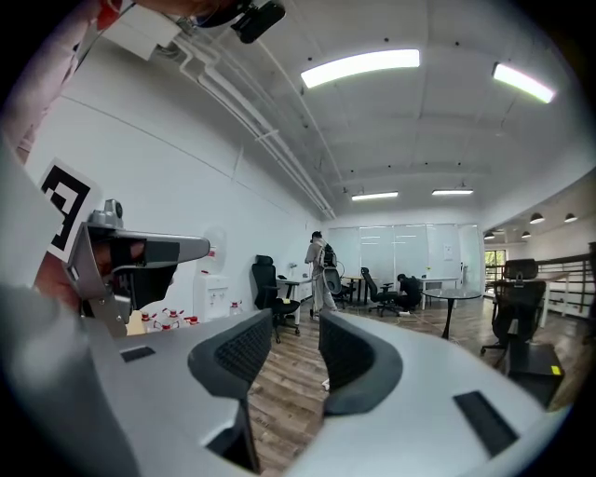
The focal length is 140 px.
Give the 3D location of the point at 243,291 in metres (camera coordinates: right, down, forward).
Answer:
(-0.761, 0.694, 1.877)

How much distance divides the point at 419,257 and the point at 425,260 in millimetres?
198

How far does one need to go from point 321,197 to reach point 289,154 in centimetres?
156.4

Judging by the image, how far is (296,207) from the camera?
3.399 metres

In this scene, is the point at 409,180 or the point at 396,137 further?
the point at 409,180

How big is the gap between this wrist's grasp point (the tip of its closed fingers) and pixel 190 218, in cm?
161.8

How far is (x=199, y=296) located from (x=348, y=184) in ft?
14.491

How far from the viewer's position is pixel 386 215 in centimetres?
407.6

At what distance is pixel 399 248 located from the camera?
12.326 feet

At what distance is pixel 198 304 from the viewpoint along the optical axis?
1.176 m

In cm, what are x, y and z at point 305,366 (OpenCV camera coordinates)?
(8.8, 122.8, 112.5)

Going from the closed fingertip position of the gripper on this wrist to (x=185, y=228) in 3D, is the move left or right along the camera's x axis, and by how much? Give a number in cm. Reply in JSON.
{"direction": "left", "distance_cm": 112.1}

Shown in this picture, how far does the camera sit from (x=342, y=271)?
174.45 inches

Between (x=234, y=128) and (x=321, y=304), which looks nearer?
(x=234, y=128)

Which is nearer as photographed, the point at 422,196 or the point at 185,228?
the point at 185,228

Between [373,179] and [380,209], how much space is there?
112.1cm

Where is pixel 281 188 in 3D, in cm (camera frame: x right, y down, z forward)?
(-32.1, -112.5, 283.1)

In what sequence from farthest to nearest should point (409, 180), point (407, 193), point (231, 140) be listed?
point (407, 193), point (409, 180), point (231, 140)

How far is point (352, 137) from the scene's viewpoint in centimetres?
236.3

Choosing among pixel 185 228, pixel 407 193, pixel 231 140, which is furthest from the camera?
pixel 407 193

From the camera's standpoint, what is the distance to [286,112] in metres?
2.022

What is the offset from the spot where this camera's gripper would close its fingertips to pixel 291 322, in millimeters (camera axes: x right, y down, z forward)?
(-79, 1324, 2116)

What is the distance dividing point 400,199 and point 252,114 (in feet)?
15.451

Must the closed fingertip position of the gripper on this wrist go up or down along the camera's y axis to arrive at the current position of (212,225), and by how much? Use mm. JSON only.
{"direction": "up", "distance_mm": 245}

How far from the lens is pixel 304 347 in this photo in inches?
58.12

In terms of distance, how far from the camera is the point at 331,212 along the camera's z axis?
4292 millimetres

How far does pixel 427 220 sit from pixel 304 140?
427.8 centimetres
